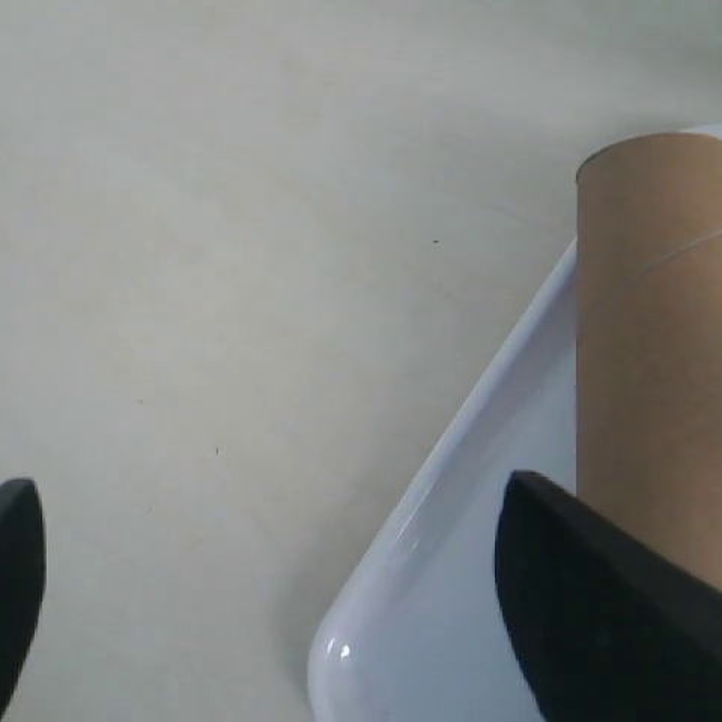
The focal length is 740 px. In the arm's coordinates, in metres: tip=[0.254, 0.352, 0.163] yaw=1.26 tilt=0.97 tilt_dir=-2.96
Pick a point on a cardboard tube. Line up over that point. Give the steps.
Cardboard tube: at (664, 282)
Going straight down, the gripper lands at: (555, 620)
Offset right in the image ≈ 0.058 m
Offset up in the image ≈ 0.089 m
Image right, in the arm's axes = (cos(yaw), sin(yaw)) = (cos(1.26), sin(1.26)) = (0.306, 0.952)
Image up, in the arm's axes = (-sin(yaw), cos(yaw)) = (-0.952, 0.306)
Move = offset right * image right + offset up * image up = 0.058 * (0.306, 0.952) + 0.089 * (-0.952, 0.306) = (-0.067, 0.082) m
Goal = tip + move = (0.254, 0.352) + (-0.067, 0.082) = (0.187, 0.434) m
Length of the move = sqrt((-0.067)^2 + 0.082^2) = 0.106 m
Lined up already (within 0.02 m)? 0.106 >= 0.02, so no
